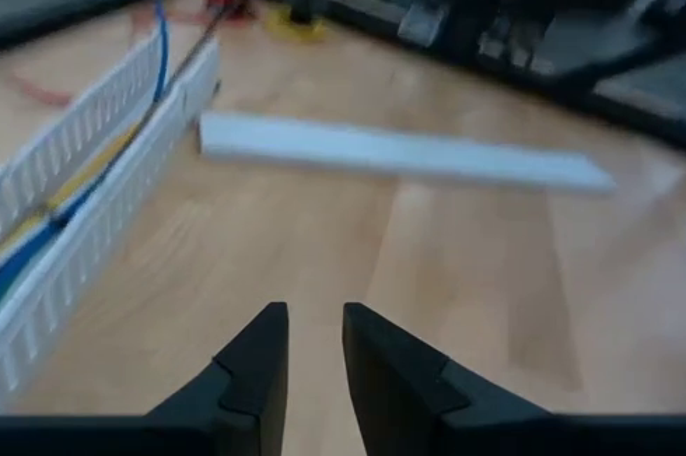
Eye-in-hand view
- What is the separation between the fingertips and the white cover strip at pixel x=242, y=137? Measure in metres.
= 0.270
